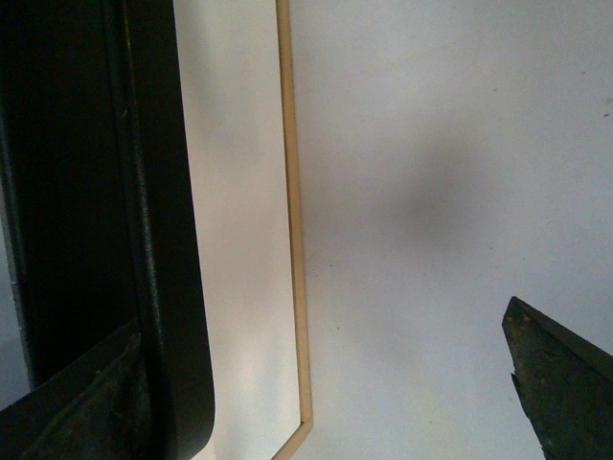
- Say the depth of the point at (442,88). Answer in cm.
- 19.3 cm
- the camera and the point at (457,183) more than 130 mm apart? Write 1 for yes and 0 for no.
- 1
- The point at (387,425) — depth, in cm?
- 23.4 cm
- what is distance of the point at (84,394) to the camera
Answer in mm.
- 67 mm
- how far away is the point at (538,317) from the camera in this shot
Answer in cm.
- 8.7 cm
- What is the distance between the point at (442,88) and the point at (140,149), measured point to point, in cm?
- 16.8 cm
